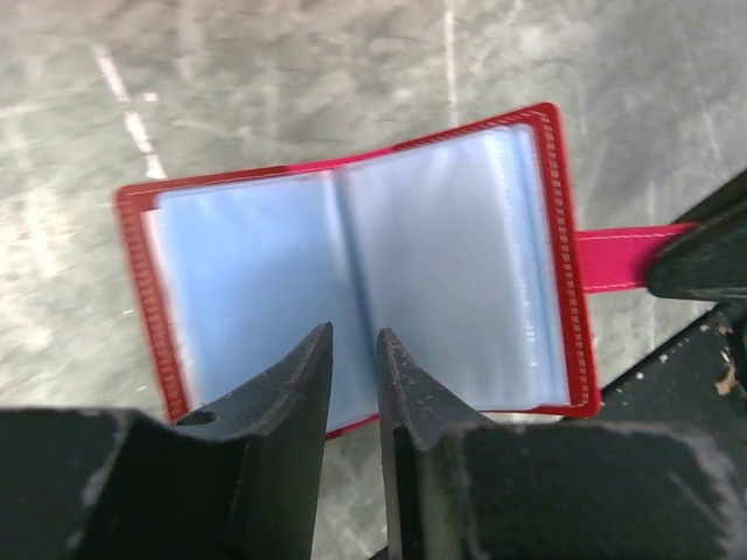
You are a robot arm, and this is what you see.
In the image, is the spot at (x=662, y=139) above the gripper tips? yes
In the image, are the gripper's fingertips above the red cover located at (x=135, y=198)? no
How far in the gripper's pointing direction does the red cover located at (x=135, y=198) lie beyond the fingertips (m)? about 0.032 m
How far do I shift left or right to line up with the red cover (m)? 0.071 m to the left
